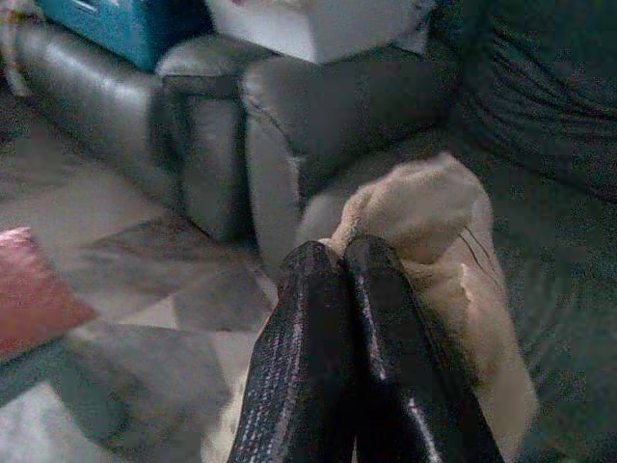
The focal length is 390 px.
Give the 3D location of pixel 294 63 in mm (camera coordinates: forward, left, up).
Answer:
(702, 27, 299)

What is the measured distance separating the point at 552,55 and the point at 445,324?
0.926 metres

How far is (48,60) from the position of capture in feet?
3.537

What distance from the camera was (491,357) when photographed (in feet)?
0.247

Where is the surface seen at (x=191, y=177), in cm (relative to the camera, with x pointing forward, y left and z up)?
(96.6, 29.2, 12.9)

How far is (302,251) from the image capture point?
8.7 cm

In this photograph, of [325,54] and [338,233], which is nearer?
[338,233]

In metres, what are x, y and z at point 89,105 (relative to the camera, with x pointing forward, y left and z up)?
(1.006, 0.570, 0.320)

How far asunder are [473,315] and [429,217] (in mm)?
31

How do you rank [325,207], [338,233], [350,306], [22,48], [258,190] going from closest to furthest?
[350,306] → [338,233] → [325,207] → [258,190] → [22,48]

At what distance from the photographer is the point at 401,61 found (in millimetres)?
825

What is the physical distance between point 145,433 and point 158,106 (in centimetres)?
67.8

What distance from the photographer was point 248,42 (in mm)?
774

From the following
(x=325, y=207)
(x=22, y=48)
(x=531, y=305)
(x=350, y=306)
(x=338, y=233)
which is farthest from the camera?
(x=22, y=48)

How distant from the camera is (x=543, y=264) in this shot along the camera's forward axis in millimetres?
575

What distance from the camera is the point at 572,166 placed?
81.7 cm

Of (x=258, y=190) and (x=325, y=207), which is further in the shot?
(x=258, y=190)

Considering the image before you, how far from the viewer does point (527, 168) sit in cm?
84.9

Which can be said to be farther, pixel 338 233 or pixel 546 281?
pixel 546 281

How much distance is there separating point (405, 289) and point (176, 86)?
82.6cm

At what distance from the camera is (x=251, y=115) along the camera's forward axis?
0.691 m

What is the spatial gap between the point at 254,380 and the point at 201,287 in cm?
98.8

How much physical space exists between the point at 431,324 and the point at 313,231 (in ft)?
1.977
